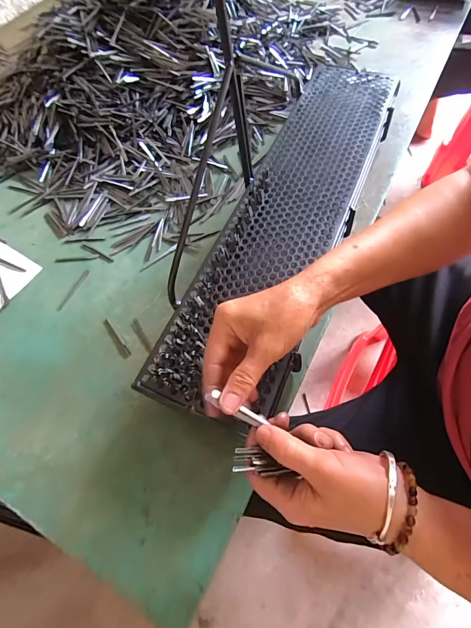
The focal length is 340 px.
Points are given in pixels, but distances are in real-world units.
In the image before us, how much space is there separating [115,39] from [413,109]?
0.588 m

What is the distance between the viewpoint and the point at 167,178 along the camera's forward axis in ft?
1.891

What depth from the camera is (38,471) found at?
1.392 ft

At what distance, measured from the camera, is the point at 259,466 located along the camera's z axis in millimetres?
277

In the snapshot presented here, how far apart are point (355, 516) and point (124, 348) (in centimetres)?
33.3

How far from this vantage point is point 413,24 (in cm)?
69.1

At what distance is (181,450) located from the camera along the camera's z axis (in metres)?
0.405

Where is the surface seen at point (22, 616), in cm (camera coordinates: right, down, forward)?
(-47.9, 67.9, 90.9)

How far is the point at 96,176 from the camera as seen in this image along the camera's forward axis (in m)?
0.593

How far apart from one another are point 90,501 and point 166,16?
79.9 cm

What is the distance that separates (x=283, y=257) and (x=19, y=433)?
37.6cm

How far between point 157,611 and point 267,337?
0.913 ft

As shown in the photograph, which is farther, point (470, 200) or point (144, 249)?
point (144, 249)

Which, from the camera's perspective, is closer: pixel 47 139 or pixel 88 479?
pixel 88 479

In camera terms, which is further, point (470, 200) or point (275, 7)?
point (275, 7)

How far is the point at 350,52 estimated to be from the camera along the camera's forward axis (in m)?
0.674

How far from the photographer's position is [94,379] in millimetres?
456

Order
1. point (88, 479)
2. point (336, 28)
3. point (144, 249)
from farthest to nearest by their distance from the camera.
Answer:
point (336, 28)
point (144, 249)
point (88, 479)

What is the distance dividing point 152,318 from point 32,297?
7.62 inches

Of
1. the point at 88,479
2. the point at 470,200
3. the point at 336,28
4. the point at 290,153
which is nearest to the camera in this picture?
the point at 470,200

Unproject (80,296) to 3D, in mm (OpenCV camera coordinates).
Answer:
(-220, -31, 508)

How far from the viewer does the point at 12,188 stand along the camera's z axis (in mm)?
619

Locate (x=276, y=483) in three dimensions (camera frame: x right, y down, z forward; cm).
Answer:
(3.3, 12.6, 27.4)
